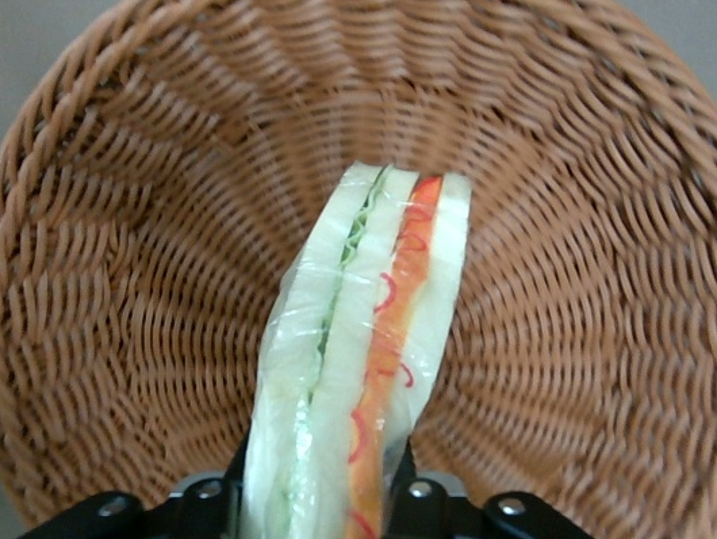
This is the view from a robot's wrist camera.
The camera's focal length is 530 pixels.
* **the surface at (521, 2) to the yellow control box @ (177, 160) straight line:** yellow control box not found
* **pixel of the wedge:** (360, 394)
